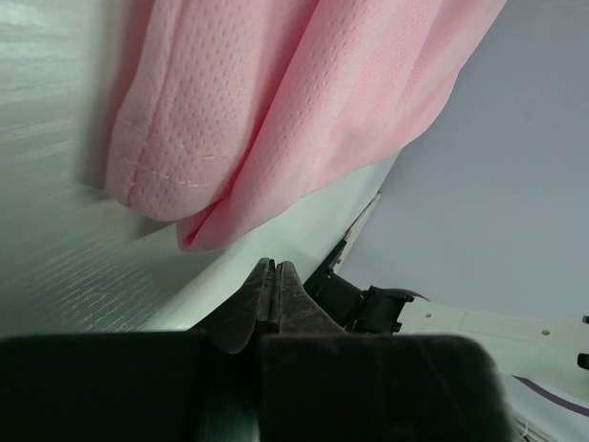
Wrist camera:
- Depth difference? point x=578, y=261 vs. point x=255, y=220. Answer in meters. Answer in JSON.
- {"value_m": 0.525}
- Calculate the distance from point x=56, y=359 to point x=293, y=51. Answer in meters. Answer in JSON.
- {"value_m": 0.081}
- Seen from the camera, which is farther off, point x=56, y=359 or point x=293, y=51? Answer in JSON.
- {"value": "point x=293, y=51"}
